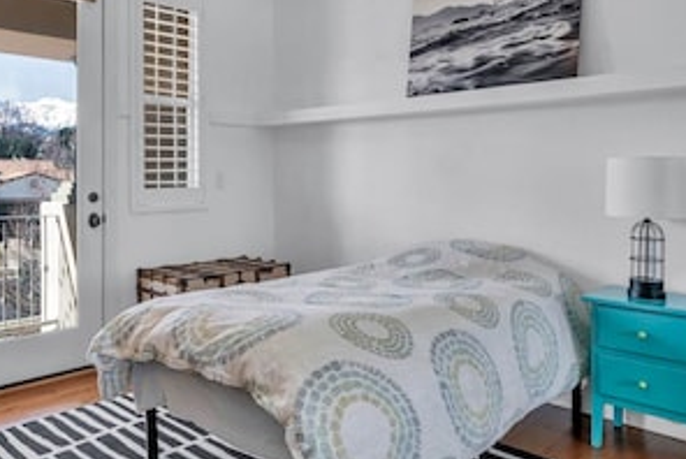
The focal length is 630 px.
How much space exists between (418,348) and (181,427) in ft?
4.53

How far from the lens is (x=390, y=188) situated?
3.93 meters

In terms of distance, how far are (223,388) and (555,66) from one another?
223 cm

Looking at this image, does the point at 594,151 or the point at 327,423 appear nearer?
the point at 327,423

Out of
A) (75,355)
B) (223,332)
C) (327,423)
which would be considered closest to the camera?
(327,423)

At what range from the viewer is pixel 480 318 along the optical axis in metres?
2.42

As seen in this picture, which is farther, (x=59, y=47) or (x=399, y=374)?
(x=59, y=47)

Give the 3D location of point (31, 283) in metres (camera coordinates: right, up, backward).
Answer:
(-1.75, -0.30, -3.44)

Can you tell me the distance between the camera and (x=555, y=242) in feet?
10.6

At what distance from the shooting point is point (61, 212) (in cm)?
352

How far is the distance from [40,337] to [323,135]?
7.07ft

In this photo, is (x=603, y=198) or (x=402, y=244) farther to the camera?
(x=402, y=244)

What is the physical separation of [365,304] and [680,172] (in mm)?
1337

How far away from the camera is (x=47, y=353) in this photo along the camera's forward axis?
11.6ft

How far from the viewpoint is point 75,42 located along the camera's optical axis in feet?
11.4

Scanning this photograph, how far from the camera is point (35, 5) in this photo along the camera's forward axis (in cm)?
333

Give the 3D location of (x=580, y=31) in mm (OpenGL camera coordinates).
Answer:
(1147, 975, -3091)

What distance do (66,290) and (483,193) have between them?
7.96 feet

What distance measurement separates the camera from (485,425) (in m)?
2.21

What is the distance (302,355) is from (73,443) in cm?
148

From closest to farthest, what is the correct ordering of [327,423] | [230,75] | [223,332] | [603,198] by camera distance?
[327,423] < [223,332] < [603,198] < [230,75]

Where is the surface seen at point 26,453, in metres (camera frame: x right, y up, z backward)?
(-1.33, -0.92, -2.63)

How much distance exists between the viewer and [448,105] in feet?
11.2
